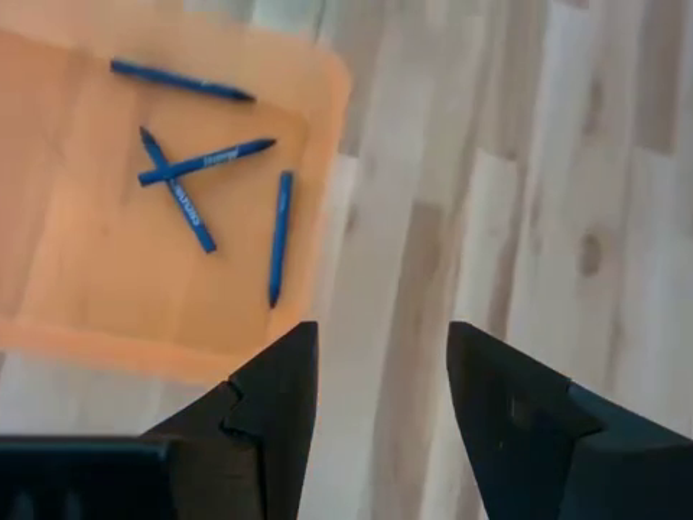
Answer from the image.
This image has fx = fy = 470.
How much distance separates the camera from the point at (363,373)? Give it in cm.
31.2
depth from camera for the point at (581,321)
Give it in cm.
35.4
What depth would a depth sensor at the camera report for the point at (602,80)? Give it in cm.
38.2
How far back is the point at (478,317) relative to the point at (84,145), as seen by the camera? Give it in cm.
5.0
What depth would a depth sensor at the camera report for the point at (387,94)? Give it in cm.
33.7
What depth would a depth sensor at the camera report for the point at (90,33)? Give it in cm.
29.3
